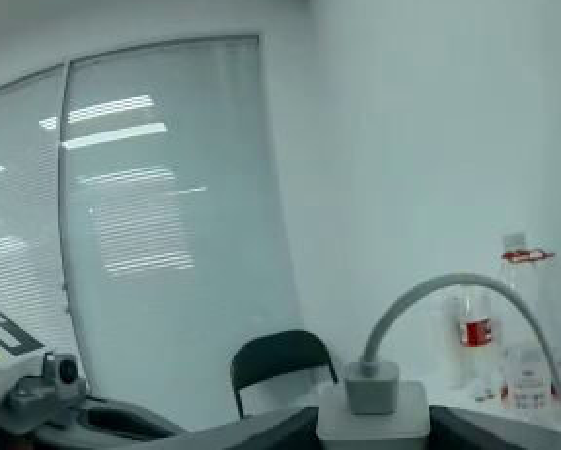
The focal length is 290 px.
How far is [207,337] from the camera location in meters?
1.403

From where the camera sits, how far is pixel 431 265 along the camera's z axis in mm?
616

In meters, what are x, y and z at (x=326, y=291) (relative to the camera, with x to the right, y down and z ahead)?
(0.214, 0.323, 1.413)

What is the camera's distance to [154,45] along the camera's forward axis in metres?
1.645

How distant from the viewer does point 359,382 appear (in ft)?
0.273

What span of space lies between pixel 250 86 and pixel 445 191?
135.6 cm

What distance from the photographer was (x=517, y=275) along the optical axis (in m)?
0.288

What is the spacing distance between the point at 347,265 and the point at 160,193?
97.7 centimetres

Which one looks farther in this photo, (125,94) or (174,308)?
(125,94)

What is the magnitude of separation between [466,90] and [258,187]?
1155 millimetres

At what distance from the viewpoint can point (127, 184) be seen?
1.517m

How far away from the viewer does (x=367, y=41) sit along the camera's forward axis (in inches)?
34.16

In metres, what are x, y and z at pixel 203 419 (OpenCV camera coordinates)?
(-0.439, 0.939, 1.334)

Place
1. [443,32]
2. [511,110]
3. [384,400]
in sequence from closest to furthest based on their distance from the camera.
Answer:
[384,400] < [511,110] < [443,32]

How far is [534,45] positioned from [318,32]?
1445mm

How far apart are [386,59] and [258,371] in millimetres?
1297

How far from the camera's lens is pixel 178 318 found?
55.80 inches

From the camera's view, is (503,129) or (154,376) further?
(154,376)

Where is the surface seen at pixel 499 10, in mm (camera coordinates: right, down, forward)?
(307, -358, 331)

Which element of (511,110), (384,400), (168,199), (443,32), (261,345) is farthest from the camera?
(168,199)

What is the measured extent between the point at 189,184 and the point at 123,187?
0.344 meters

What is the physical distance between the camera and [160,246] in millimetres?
1469

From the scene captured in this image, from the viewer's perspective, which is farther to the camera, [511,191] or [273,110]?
[273,110]
